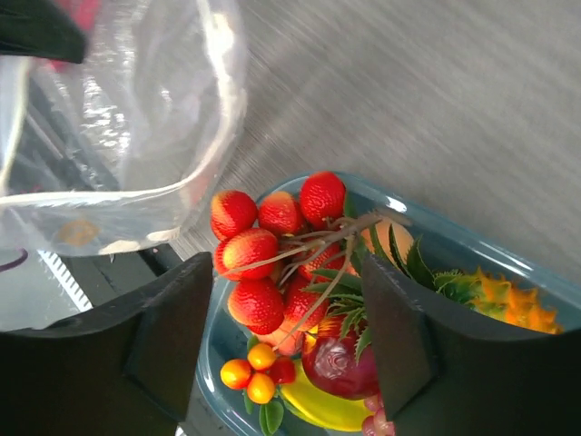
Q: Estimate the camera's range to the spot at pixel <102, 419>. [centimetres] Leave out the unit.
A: 6.9
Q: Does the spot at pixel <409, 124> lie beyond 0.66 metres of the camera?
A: Nope.
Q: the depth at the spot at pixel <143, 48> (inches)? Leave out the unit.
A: 9.2
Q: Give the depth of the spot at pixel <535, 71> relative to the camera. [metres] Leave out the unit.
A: 0.298
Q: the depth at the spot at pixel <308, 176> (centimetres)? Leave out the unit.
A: 26.8
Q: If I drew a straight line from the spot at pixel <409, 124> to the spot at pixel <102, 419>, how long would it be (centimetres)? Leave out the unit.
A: 32.7
